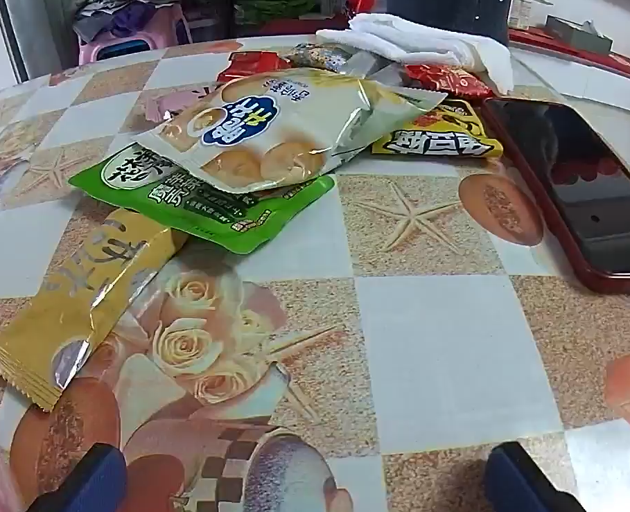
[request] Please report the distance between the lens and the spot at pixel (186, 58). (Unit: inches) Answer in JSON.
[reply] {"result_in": 14.0}
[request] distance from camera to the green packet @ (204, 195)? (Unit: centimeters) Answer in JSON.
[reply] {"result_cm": 17.8}
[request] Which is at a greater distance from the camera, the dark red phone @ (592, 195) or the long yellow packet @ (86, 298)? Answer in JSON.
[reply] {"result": "dark red phone"}
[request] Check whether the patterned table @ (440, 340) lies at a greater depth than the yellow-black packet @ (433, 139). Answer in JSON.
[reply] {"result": false}
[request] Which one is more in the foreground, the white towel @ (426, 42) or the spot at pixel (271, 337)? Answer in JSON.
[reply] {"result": "spot at pixel (271, 337)"}
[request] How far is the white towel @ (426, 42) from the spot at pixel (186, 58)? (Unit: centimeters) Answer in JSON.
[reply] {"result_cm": 21.1}
